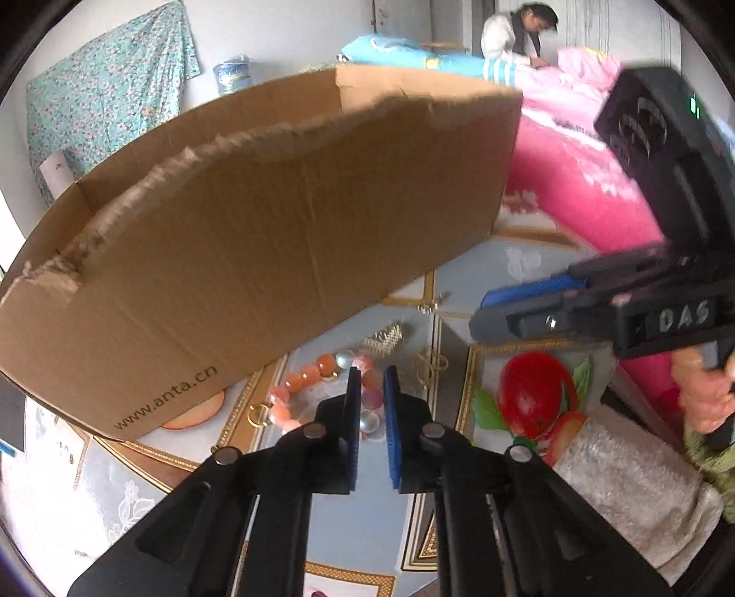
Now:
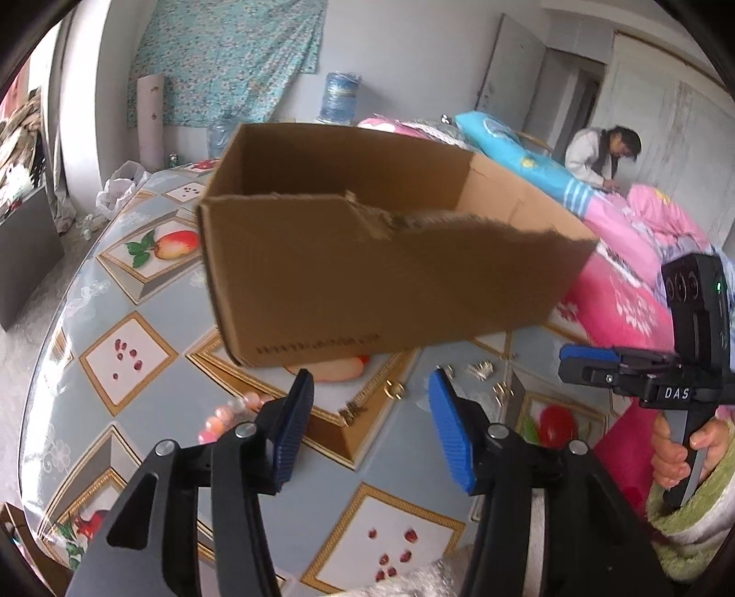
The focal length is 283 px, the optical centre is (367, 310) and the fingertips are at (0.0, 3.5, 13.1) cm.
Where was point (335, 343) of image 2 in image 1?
[174, 393]
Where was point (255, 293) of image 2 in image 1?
[54, 386]
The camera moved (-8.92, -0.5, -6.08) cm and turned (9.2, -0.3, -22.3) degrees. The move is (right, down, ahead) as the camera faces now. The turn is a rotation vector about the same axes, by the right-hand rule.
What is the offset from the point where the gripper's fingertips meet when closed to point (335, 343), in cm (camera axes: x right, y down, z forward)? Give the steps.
In image 1: (174, 393)
Lens distortion: too large to triangulate
Estimated depth ≈ 16.9 cm
Right of the camera = (x − centre x) × depth / focal length = (335 − 367) × 16.9 / 283 = -1.9 cm
Down from the camera = (y − centre y) × depth / focal length = (343 − 310) × 16.9 / 283 = 2.0 cm
From the fingertips = (right, down, depth) − fingertips = (-1.9, 2.0, 16.9) − (0.0, 3.5, 13.1) = (-1.9, -1.5, 3.8) cm
Would closing now pinch that exact spot? no
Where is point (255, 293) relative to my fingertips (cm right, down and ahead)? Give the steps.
In image 1: (54, 386)
Lens distortion: too large to triangulate
Estimated depth ≈ 12.2 cm
Right of the camera ≈ -5.1 cm
Down from the camera ≈ -0.8 cm
From the fingertips = (right, down, depth) − fingertips = (-5.1, -0.8, 12.2) − (0.0, 3.5, 13.1) = (-5.1, -4.3, -0.9) cm
Would closing now pinch that exact spot? no
